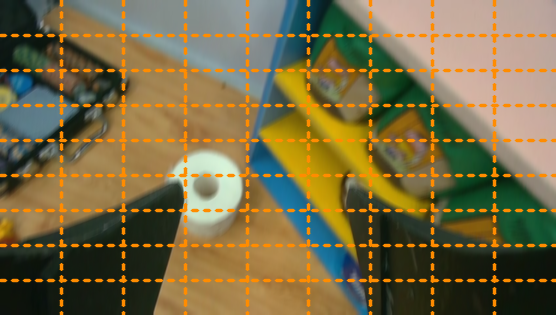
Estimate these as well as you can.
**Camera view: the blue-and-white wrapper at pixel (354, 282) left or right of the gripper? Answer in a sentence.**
That's right.

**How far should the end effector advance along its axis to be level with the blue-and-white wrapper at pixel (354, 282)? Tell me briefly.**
Close to 49 mm.

